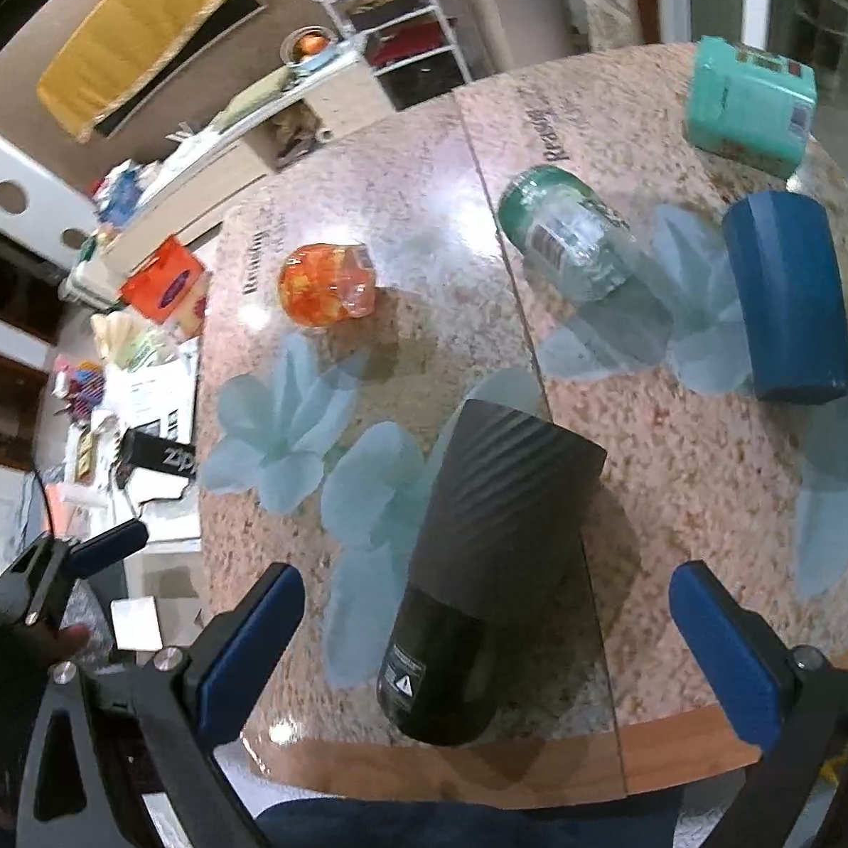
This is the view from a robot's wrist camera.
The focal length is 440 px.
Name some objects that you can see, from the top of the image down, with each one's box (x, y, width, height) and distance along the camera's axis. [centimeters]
1. green glass jar: [498, 165, 145, 138]; 21.9 cm
2. black cylindrical speaker: [376, 399, 230, 346]; 18.1 cm
3. black zippo box: [119, 429, 78, 50]; 51.9 cm

